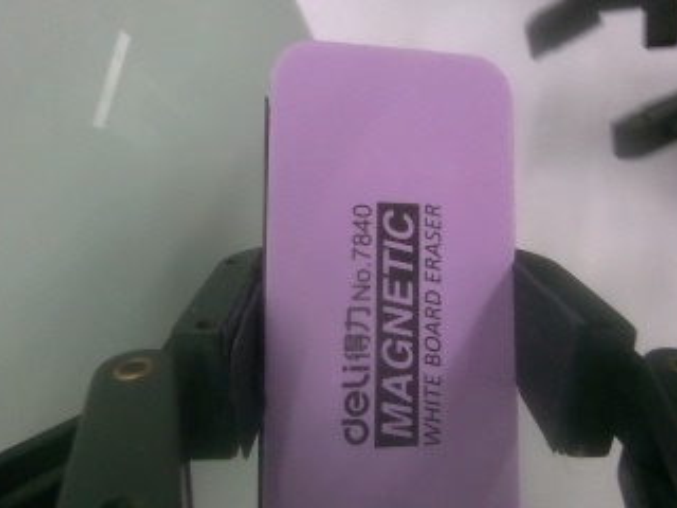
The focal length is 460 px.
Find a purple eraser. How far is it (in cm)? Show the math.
Position in the image: (390, 418)
Edges: (265, 275), (510, 275)
Apparent size = 510 - 265 = 245 px
Real size ≈ 4.4 cm
Distance = focal length · real size / apparent size = 460 · 4.4 / 245 = 8.3 cm
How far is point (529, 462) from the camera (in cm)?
20.3
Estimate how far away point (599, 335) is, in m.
0.06
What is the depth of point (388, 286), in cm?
8.0
